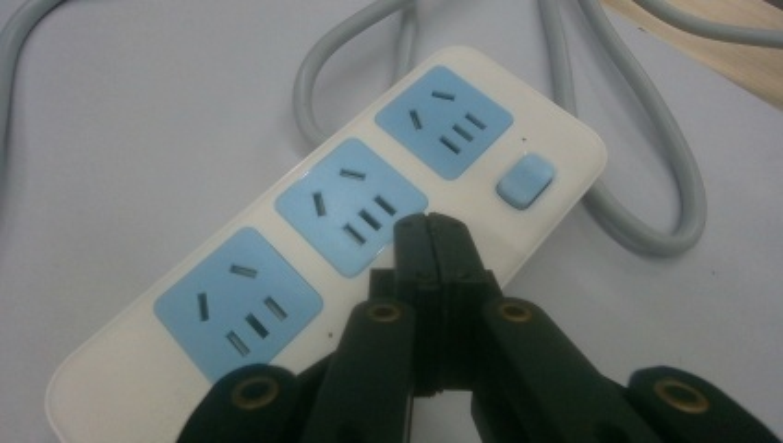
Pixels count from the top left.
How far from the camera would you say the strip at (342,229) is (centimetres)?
Close to 11.6cm.
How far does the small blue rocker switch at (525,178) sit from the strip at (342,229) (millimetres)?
Around 57mm, point to point.
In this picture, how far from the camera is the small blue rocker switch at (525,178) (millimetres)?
Close to 122mm.
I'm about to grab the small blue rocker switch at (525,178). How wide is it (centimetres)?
About 1.2cm, judging by the image.
